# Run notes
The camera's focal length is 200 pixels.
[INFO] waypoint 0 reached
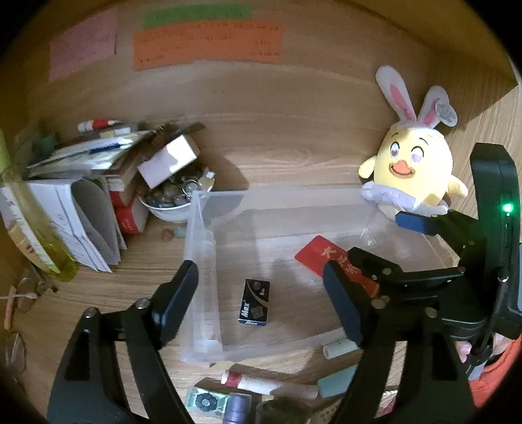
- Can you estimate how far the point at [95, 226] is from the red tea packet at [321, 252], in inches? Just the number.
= 10.6
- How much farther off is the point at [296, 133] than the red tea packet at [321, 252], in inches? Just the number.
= 2.5
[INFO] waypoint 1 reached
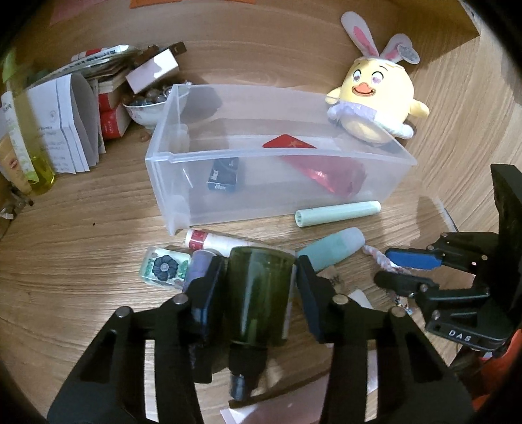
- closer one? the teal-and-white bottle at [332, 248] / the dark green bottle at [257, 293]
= dark green bottle
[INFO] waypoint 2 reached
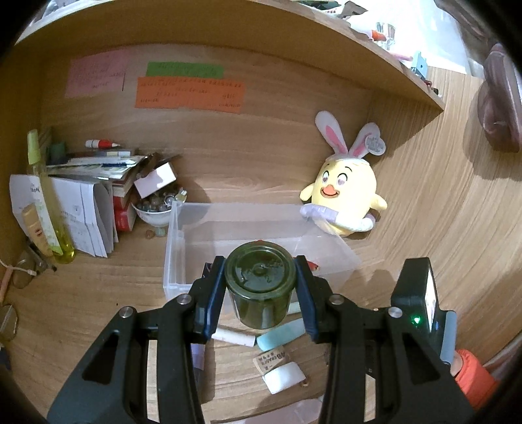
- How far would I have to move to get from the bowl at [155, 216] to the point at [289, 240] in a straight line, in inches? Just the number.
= 10.2
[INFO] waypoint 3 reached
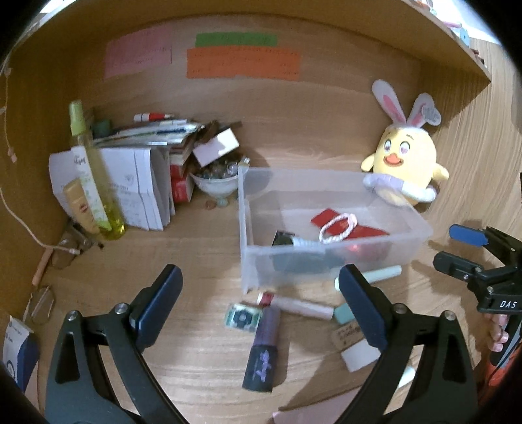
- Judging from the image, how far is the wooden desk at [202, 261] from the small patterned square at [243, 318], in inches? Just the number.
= 3.9
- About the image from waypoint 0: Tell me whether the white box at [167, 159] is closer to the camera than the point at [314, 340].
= No.
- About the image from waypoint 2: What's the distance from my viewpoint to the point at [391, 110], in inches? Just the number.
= 13.7
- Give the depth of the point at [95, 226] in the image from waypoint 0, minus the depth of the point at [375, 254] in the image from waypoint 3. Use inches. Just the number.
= -1.8
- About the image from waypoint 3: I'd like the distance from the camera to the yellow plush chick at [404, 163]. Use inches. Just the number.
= 12.0
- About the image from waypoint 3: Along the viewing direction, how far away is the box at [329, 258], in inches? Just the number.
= 7.6
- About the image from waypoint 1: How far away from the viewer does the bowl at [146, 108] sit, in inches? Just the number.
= 8.1
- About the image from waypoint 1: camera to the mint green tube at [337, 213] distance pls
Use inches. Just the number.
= 7.3
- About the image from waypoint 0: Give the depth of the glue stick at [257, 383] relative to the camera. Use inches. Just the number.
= 4.7
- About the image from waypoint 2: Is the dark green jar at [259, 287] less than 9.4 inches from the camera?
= Yes.
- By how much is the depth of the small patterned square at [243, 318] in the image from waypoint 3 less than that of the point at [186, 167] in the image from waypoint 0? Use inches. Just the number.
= 3.3
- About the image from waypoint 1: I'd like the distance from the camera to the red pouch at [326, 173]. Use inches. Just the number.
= 6.0
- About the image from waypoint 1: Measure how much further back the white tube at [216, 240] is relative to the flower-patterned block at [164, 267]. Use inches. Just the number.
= 0.8
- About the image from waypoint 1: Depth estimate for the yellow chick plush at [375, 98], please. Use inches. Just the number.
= 10.1
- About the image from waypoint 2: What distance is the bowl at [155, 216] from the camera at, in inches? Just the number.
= 12.0
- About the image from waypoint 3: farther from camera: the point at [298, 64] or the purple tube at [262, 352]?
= point at [298, 64]
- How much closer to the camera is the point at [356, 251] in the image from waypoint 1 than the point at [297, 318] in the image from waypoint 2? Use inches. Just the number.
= 3.2
